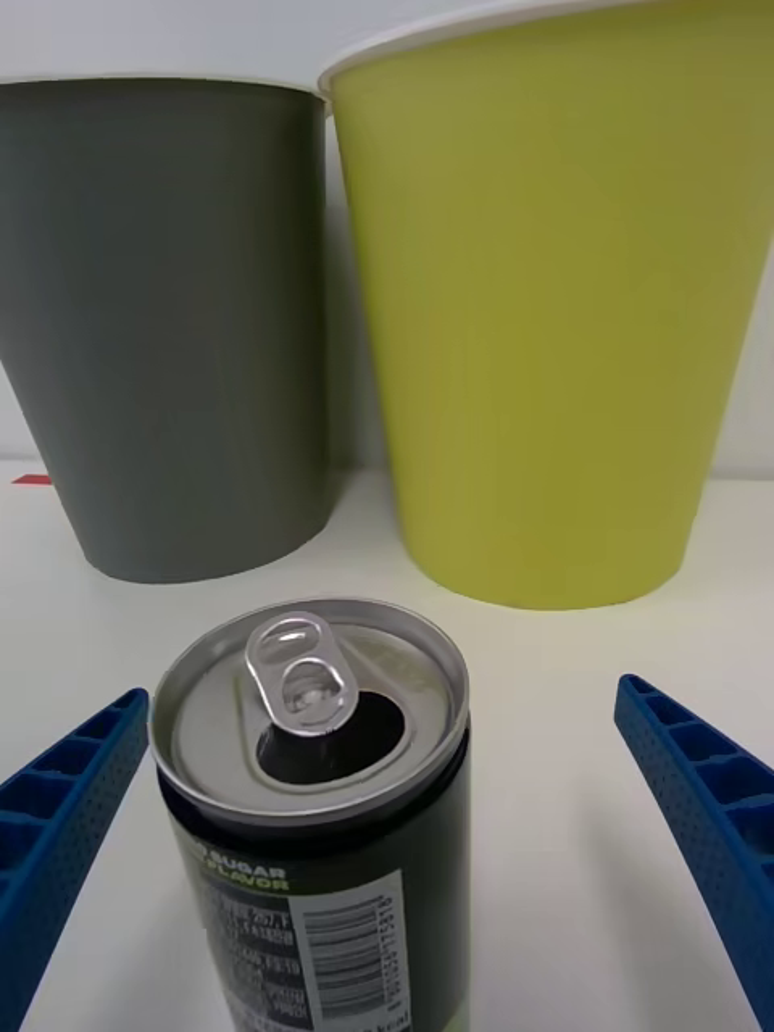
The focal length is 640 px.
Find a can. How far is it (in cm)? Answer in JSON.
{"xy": [318, 800], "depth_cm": 8.5}
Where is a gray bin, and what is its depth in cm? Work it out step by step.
Pixel: (162, 320)
Endpoints: (160, 80), (166, 581)
Size in pixels = √((166 − 160)² + (581 − 80)²) = 501 px
Real size ≈ 23.0 cm
Depth = focal length × real size ÷ size in pixels = 640 × 23.0 ÷ 501 = 29.4 cm
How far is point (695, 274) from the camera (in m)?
0.229
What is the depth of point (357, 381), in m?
0.444
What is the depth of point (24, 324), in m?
0.283
